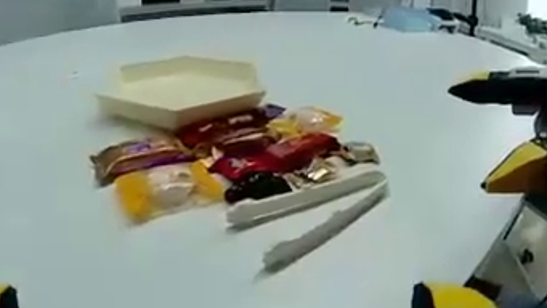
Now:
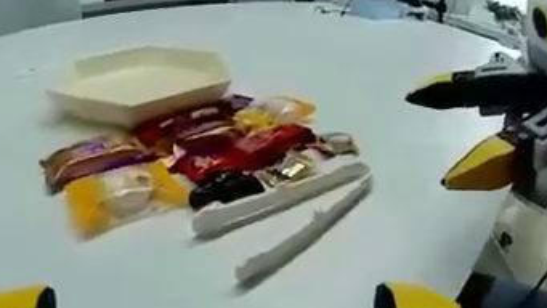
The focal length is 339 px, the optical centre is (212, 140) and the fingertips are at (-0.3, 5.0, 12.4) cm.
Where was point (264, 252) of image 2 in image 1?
[288, 242]
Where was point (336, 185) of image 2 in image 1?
[355, 189]
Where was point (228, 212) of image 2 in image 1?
[259, 208]
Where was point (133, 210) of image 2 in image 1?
[176, 203]
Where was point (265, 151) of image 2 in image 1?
[294, 156]
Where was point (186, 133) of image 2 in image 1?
[225, 137]
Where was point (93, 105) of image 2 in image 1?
[139, 108]
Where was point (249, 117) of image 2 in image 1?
[281, 126]
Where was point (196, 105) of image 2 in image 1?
[233, 112]
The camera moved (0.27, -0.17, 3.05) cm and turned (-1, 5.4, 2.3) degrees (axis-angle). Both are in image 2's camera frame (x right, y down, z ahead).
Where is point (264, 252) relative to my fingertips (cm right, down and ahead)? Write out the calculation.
Same point in image 1: (288, 242)
Lens distortion: small
With the camera's turn undone = (288, 242) rotated by (1, -5.4, -2.3) degrees = (259, 231)
Parallax in y = 231 - 252 = -21 px
Pixels from centre = 231 - 140 = 91 px
Depth = (focal length * move down - pixels from centre * move ahead) / parallax = (339 * (-0.17) - 91 * 3.05) / (-21) = (-57.63 - 277.55) / (-21) = -335.18 / (-21) = 16.0 cm
Right of the camera ~ 2.6 cm
Down from the camera ~ 5.5 cm
From the fingertips = (right, down, depth) - fingertips = (2.6, 5.5, 16.0) - (-0.3, 5.0, 12.4) = (2.9, 0.5, 3.6) cm
Is that point where the fingertips would close? no
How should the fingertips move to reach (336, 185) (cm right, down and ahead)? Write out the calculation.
Same point in image 1: (355, 189)
Lens distortion: too large to triangulate
Estimated depth ~ 24.1 cm
Right of the camera ~ 9.3 cm
Down from the camera ~ 3.3 cm
From the fingertips = (right, down, depth) - fingertips = (9.3, 3.3, 24.1) - (-0.3, 5.0, 12.4) = (9.6, -1.7, 11.7) cm
Is that point where the fingertips would close? no
